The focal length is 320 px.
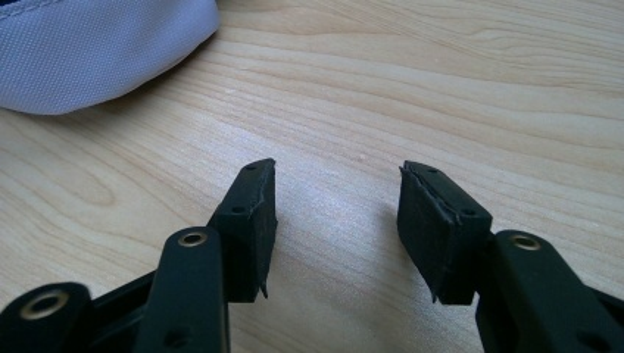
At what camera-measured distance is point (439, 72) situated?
0.14 metres

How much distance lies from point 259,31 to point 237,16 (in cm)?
1.8

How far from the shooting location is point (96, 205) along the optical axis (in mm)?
112

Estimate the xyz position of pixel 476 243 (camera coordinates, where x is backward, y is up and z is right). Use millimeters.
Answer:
(-64, -14, 33)

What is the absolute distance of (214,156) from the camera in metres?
0.12

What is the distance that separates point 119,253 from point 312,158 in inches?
2.88

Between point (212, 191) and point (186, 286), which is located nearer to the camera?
point (186, 286)

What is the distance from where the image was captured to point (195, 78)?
14.3 cm

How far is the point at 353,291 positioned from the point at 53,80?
0.12 meters

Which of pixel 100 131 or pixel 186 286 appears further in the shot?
pixel 100 131

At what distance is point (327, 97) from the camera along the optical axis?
0.14 m

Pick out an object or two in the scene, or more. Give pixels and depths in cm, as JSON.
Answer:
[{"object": "case", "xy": [96, 50], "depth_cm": 10.7}]

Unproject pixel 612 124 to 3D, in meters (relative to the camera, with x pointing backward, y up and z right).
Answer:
(-0.131, 0.021, 0.124)

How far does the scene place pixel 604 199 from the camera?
0.11 m

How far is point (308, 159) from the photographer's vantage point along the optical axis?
0.12 m

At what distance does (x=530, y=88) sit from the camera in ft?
0.46

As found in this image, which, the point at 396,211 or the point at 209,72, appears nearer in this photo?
the point at 396,211

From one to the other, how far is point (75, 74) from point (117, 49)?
1.6 cm
